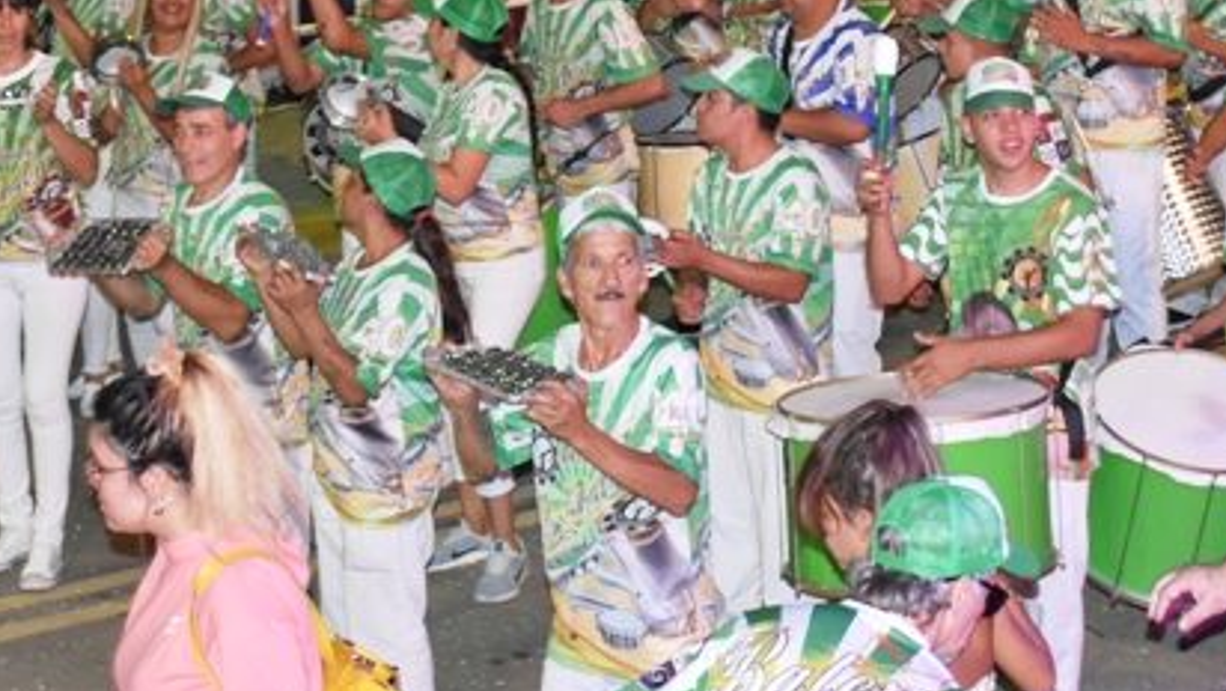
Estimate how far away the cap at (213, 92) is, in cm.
913.0
